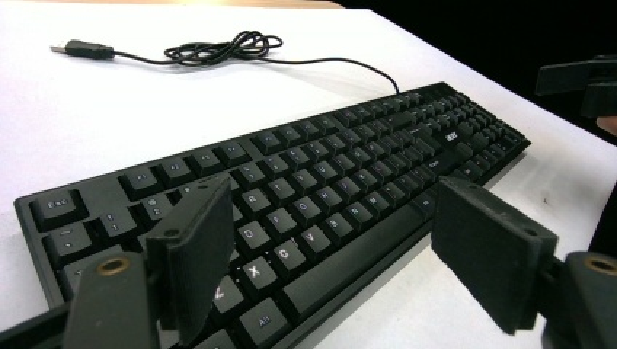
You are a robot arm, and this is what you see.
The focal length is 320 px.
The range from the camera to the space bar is 0.155 m.
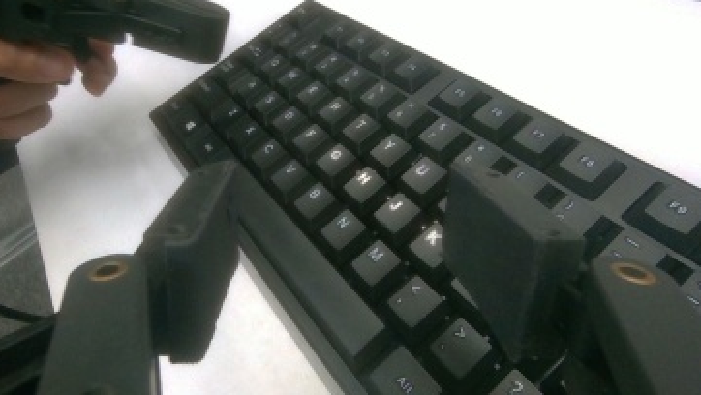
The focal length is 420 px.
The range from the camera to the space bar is 0.139 m.
